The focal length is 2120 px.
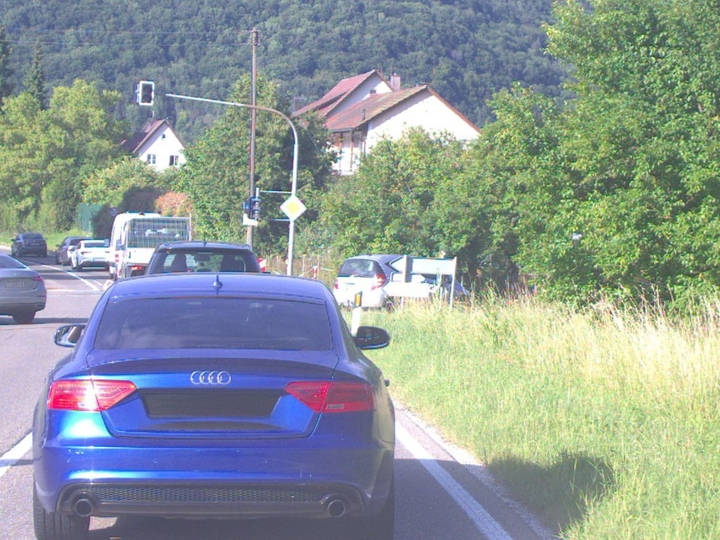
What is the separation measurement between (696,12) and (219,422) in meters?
20.7

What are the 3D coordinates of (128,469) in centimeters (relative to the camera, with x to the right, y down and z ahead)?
(-106, 91, 962)

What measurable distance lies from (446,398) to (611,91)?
1328 cm

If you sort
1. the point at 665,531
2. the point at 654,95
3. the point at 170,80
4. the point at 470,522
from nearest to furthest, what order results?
the point at 665,531 < the point at 470,522 < the point at 654,95 < the point at 170,80

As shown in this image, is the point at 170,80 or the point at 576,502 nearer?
the point at 576,502

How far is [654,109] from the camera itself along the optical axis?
3014 cm

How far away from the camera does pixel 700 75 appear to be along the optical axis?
1193 inches

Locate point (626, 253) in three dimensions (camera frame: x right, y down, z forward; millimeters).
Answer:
(3660, -235, 29254)

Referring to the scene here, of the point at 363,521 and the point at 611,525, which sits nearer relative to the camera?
the point at 363,521

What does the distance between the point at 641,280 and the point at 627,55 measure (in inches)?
142

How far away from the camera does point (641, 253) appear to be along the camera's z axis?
29135 millimetres

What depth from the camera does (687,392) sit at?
1822cm

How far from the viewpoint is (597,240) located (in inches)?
1224

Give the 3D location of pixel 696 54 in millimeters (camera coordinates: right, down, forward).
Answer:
(4763, -3032, 30114)

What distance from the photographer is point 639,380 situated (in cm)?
2137

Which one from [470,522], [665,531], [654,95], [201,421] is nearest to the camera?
[201,421]

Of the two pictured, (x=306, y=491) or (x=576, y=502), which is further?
(x=576, y=502)

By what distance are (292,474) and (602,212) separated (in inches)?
834

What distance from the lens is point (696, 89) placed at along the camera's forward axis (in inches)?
1191

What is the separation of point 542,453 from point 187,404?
584cm

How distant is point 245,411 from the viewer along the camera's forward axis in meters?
9.76

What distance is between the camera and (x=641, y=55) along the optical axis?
101ft

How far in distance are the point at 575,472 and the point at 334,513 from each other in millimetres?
4034
